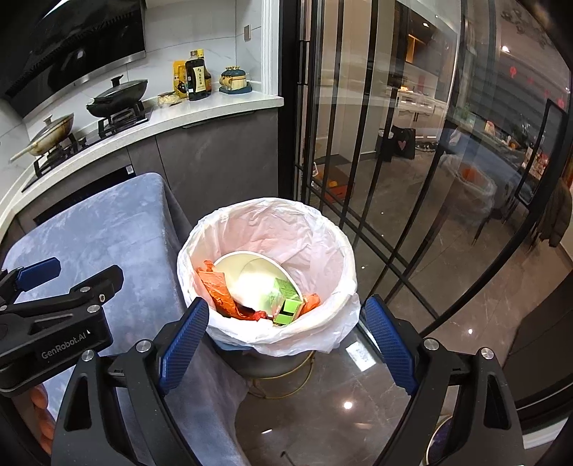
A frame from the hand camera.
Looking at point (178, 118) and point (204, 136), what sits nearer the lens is point (178, 118).
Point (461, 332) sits 87.3 cm from the camera.
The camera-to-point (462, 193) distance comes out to 37.3 cm.
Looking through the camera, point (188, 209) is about 92.5 cm away.
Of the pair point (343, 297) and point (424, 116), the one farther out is point (424, 116).
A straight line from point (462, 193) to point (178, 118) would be 88.4 cm long.
